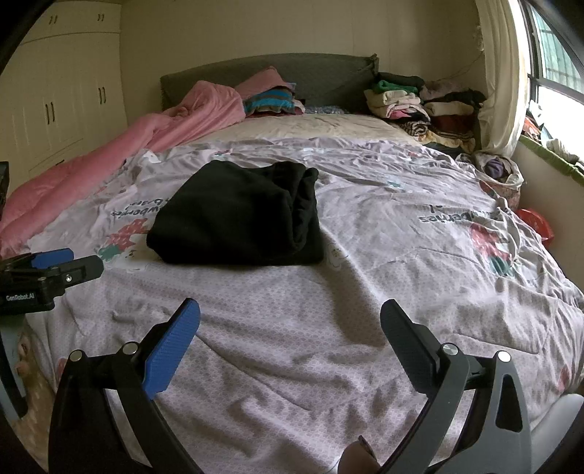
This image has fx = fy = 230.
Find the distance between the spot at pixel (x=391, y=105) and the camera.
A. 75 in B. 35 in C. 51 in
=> C.
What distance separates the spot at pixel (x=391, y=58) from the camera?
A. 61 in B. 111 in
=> A.
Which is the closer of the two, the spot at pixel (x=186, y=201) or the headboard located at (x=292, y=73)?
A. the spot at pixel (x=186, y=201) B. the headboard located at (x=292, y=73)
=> A.
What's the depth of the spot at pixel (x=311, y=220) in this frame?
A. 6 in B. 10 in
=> B.
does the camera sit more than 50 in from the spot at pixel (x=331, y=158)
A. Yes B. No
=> B.
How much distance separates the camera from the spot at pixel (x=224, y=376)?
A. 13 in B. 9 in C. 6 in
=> C.
